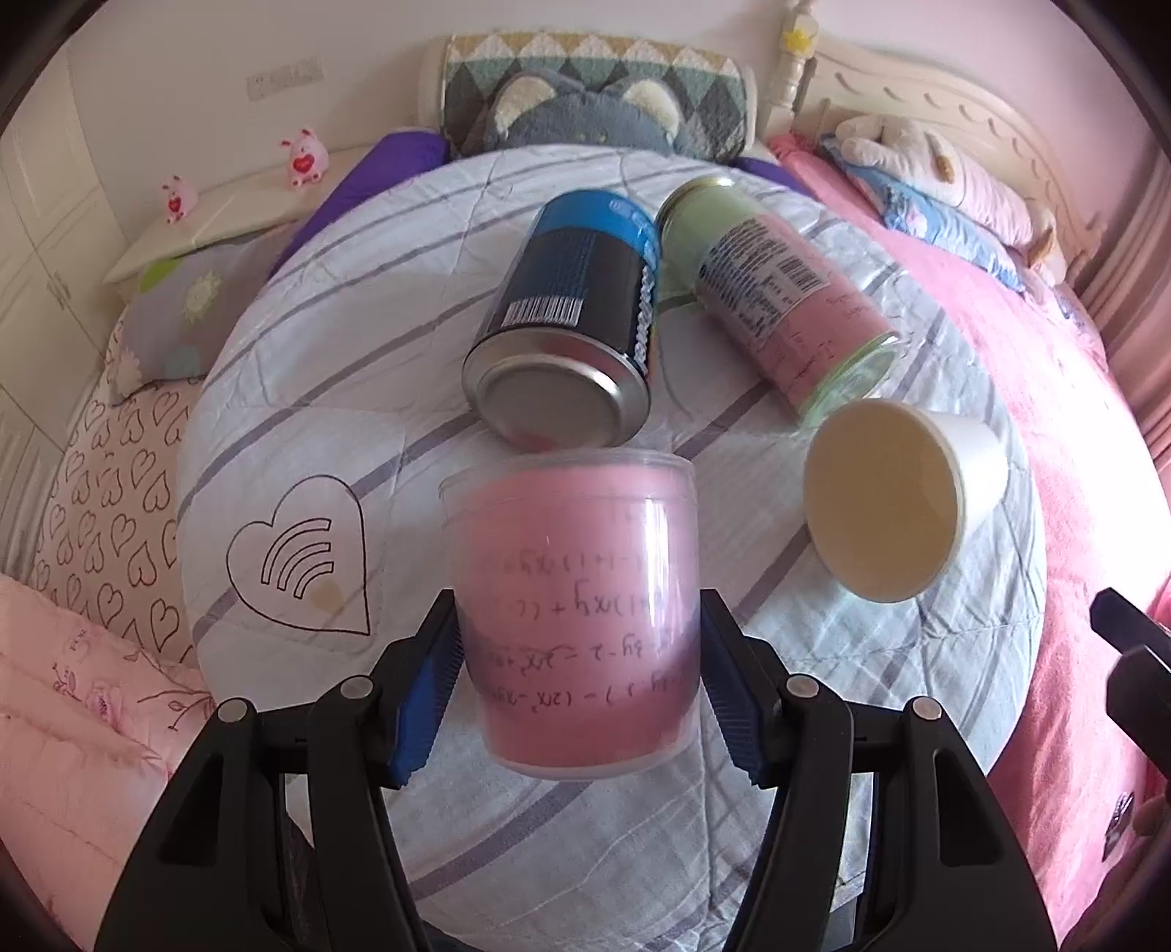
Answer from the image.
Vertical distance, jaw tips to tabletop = 1.7 centimeters
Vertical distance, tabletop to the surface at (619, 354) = 5.2 centimeters
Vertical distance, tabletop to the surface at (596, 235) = 5.8 centimeters
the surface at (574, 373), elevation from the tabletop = 4.8 centimeters
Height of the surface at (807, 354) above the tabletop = 3.8 centimeters
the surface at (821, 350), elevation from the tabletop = 4.4 centimeters
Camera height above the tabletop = 14.8 centimeters
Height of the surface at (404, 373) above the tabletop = 0.0 centimeters
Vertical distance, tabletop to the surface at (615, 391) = 4.2 centimeters
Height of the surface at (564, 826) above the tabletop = 0.0 centimeters
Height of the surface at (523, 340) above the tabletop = 5.4 centimeters
